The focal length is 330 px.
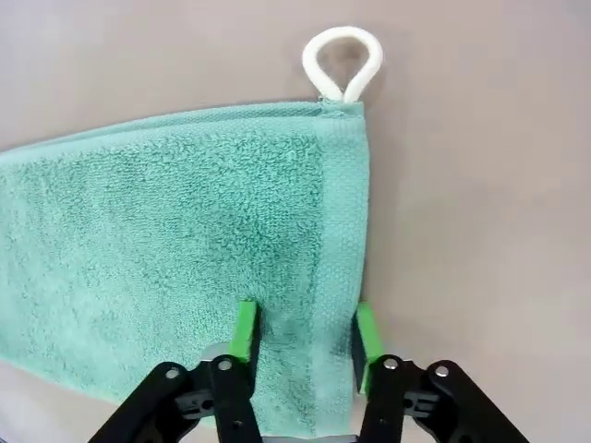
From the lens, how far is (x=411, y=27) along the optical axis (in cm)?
10.9

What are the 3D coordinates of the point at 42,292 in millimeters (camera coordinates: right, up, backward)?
(-168, -42, -172)

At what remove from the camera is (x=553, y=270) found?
0.13 meters

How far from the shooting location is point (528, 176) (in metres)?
0.12

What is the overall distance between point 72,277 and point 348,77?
0.18m

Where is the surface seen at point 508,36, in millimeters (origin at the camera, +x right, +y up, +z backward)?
(89, 81, -103)

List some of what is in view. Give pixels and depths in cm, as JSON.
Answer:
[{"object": "green towel", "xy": [166, 213], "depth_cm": 14.5}]

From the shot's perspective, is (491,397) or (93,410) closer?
(491,397)

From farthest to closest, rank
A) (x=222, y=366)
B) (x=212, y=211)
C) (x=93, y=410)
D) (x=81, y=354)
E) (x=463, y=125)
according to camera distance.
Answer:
(x=93, y=410), (x=81, y=354), (x=212, y=211), (x=463, y=125), (x=222, y=366)

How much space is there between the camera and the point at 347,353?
14.0cm

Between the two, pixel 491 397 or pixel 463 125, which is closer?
pixel 463 125

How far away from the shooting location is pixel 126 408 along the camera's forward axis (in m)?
0.08

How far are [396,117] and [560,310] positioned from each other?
138 mm

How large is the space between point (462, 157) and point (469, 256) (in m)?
0.04

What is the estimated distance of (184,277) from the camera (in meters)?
0.15

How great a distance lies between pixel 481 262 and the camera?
0.447 ft

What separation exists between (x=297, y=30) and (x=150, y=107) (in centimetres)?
7.2

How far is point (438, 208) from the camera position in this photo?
0.431ft
